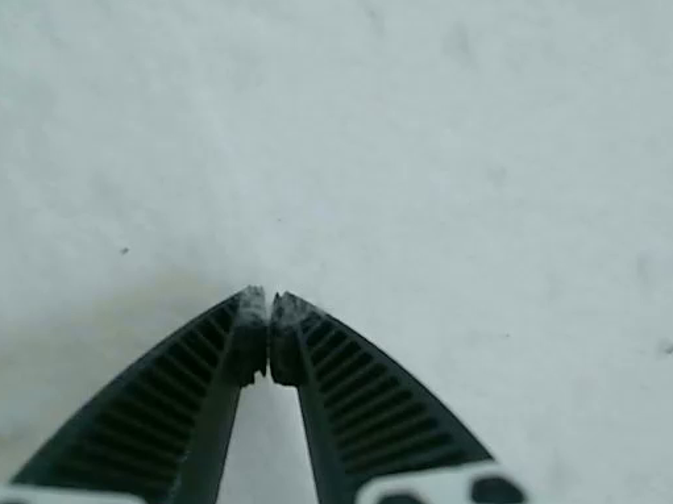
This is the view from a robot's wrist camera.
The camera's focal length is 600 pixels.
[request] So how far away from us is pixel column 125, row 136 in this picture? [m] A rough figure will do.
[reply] Roughly 0.15 meters
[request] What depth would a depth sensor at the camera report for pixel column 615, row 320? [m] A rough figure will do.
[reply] Roughly 0.18 meters
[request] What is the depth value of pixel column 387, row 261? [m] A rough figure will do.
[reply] Roughly 0.17 meters
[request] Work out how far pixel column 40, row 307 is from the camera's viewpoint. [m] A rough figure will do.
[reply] Roughly 0.15 meters
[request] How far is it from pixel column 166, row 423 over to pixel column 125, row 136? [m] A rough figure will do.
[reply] Roughly 0.09 meters
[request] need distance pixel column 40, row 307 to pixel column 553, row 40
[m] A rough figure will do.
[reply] Roughly 0.16 meters
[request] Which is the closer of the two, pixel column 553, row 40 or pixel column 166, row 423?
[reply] Pixel column 166, row 423
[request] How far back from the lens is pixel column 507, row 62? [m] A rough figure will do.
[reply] Roughly 0.18 meters
